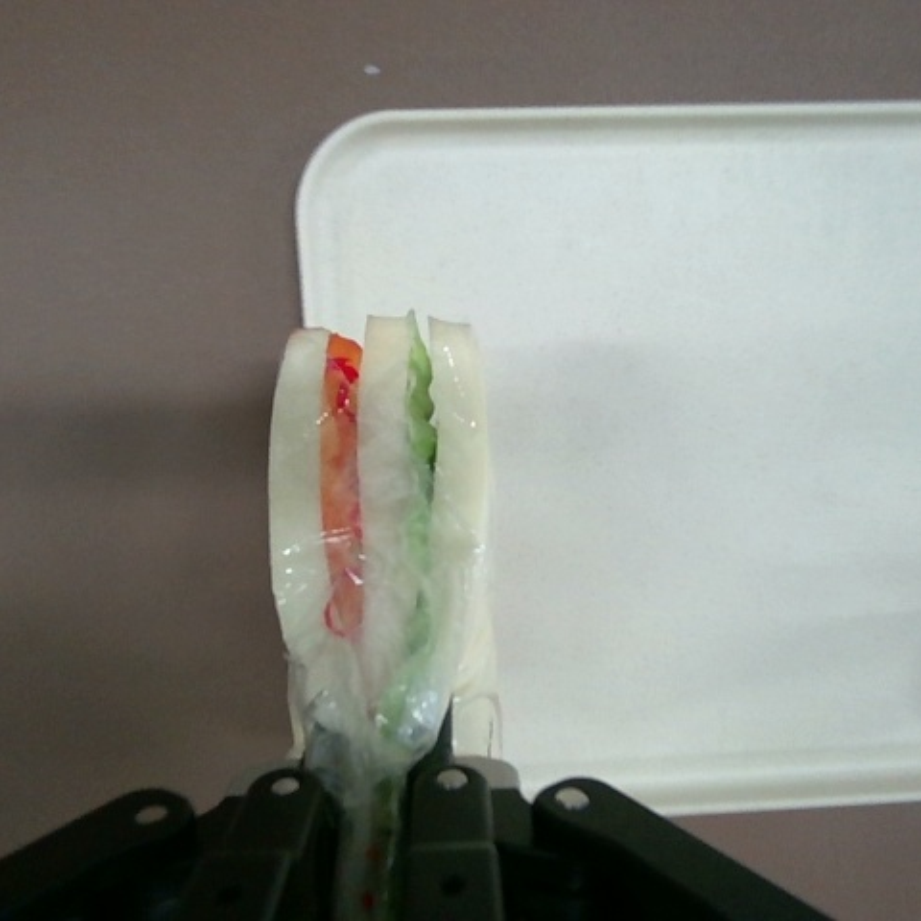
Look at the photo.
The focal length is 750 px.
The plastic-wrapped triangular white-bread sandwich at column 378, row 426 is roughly 3.7 cm across.
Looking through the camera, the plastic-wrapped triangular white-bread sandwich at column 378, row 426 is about 13.4 cm away.
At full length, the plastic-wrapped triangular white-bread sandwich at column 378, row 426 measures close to 8.3 cm.
